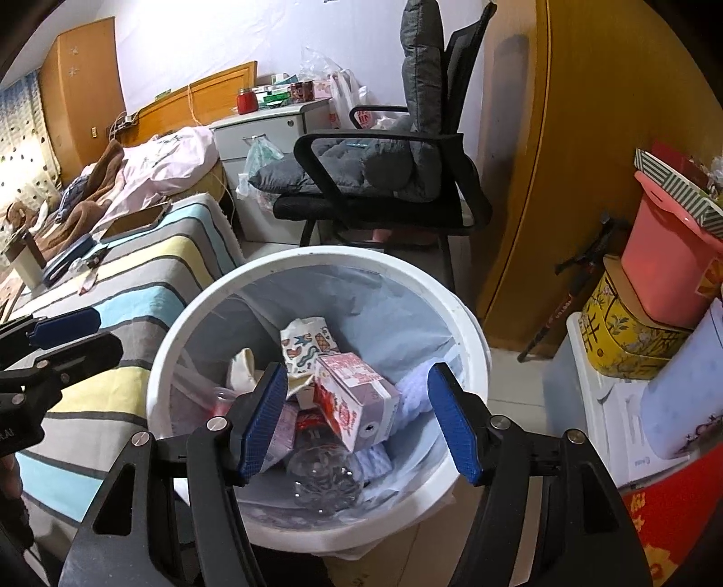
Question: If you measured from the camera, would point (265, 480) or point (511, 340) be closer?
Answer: Point (265, 480) is nearer the lens.

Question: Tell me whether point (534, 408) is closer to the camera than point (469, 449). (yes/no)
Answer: No

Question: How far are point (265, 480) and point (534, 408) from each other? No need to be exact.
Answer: That's roughly 69 centimetres.

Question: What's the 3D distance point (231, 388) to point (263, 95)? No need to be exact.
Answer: Approximately 110 centimetres.

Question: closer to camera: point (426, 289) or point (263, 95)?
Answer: Point (426, 289), by the look of it.

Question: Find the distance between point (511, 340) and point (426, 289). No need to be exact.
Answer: My estimate is 61 centimetres.

